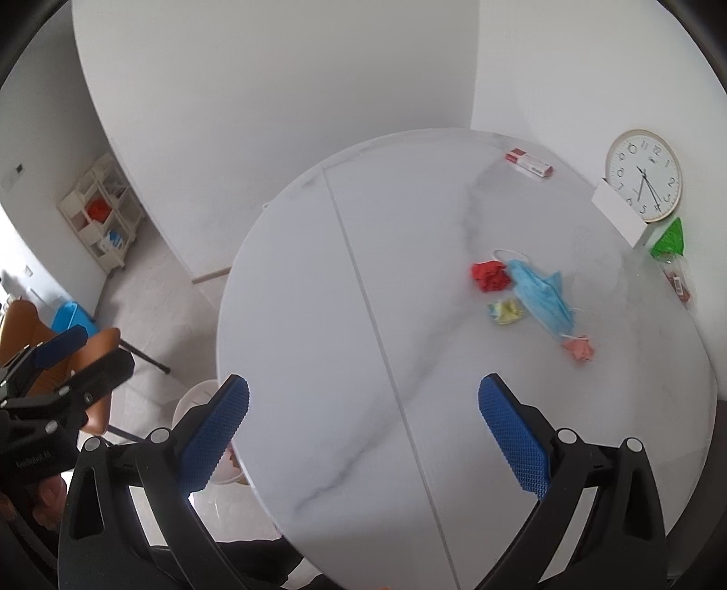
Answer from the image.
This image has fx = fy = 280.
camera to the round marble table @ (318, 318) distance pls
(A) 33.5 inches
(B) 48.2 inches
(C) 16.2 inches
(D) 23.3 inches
(C)
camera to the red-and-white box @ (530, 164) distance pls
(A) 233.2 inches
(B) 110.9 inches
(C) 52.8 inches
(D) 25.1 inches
(D)
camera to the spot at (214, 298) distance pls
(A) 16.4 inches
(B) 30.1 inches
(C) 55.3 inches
(C)
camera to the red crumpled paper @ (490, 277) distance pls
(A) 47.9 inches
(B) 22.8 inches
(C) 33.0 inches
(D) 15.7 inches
(D)
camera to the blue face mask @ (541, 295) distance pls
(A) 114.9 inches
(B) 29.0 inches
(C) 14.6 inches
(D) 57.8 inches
(C)
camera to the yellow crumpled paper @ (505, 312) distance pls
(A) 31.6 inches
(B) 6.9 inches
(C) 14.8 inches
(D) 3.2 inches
(C)
